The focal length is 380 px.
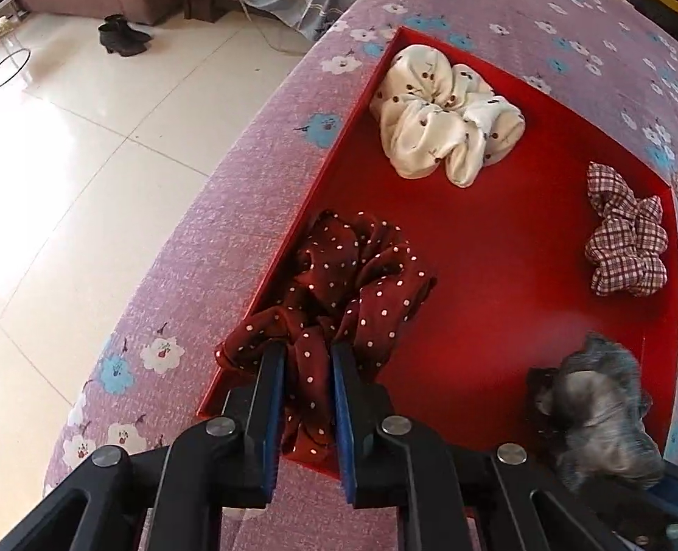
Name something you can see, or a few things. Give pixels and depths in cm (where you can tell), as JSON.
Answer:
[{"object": "dark red dotted scrunchie", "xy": [349, 276], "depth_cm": 14.0}, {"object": "red tray", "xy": [674, 313]}]

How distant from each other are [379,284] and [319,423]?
53 millimetres

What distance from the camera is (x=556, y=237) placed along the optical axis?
19.6 cm

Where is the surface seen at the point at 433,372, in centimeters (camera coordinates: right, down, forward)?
(4.3, 4.5, 16.4)

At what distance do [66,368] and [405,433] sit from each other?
111.9cm

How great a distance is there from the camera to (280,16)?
1.111 metres

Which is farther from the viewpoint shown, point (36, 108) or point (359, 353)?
point (36, 108)

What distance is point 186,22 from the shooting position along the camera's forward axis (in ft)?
4.348

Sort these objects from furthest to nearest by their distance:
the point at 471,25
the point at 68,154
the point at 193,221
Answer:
the point at 68,154 → the point at 471,25 → the point at 193,221

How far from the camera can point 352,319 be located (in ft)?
0.420

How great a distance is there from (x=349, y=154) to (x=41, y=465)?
1198mm

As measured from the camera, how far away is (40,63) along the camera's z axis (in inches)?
48.55

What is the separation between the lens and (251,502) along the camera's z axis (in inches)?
2.56

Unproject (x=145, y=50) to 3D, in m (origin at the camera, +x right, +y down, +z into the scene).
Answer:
(-0.831, -0.980, 1.254)

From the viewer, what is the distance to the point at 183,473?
0.201 ft

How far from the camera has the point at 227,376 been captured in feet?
0.415

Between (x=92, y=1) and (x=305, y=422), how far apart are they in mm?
2127

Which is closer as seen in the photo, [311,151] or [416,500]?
[416,500]
